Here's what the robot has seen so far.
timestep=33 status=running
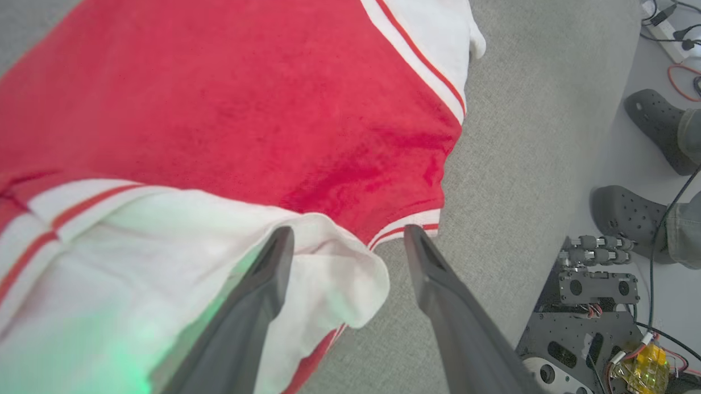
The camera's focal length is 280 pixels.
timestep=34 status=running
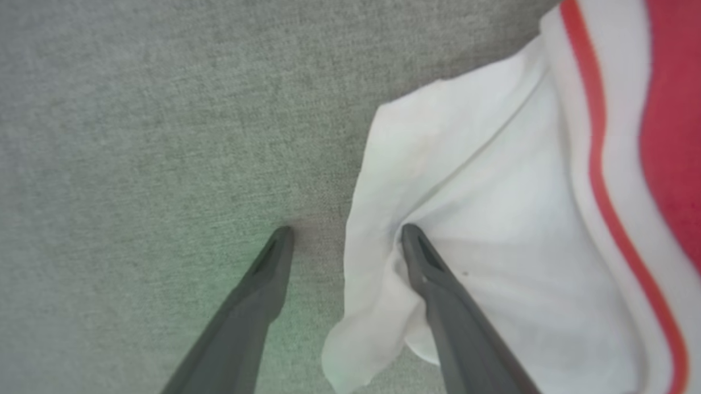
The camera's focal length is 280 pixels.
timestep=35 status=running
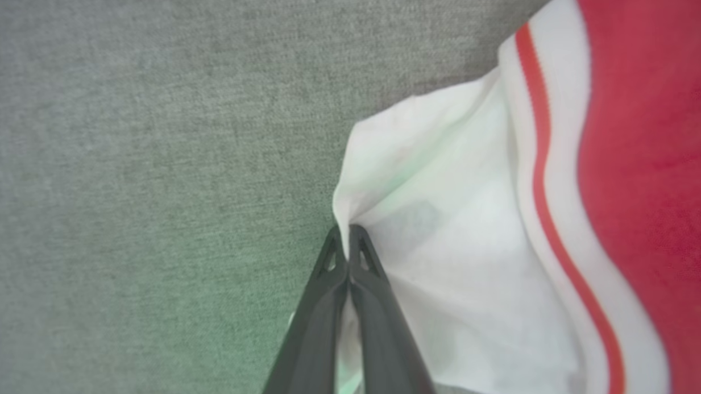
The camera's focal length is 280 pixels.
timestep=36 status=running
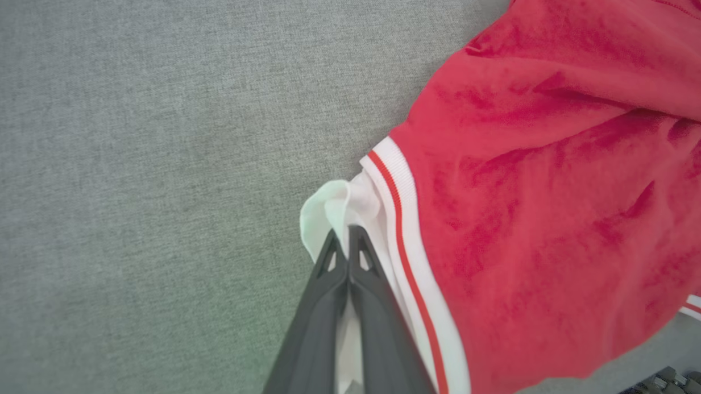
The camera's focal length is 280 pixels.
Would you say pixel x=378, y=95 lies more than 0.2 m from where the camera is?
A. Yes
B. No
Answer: B
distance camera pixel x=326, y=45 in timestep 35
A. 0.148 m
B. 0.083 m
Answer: B
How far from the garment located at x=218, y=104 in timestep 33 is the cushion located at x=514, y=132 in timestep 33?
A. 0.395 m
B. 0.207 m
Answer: B
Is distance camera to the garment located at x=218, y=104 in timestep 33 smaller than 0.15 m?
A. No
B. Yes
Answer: B
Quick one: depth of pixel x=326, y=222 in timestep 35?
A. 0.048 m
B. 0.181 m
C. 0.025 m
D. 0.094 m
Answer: D
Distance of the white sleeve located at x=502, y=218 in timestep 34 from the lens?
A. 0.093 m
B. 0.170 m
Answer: A
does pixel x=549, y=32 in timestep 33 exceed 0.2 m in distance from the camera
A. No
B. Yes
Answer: B
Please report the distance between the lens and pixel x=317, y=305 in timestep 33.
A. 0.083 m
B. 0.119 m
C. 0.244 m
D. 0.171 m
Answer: B
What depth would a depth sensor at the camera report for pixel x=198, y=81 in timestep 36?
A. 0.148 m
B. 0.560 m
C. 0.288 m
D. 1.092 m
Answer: A
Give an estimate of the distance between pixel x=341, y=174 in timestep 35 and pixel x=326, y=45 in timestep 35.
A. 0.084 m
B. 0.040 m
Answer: B
